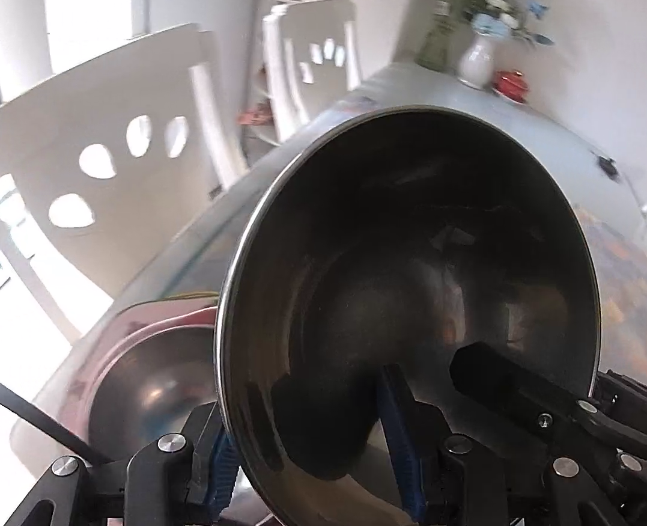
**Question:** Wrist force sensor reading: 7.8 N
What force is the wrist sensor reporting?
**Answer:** The wrist sensor is reporting a force of 7.8 N.

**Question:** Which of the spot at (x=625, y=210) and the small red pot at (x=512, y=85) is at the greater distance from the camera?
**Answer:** the small red pot at (x=512, y=85)

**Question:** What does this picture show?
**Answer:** Black gripper jaws are holding a shiny metal bowl tilted up over a table, with another metal bowl beside it and white chairs around the table.

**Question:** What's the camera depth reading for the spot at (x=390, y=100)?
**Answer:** 672 millimeters

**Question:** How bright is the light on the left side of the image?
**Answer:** Very bright and overexposed.

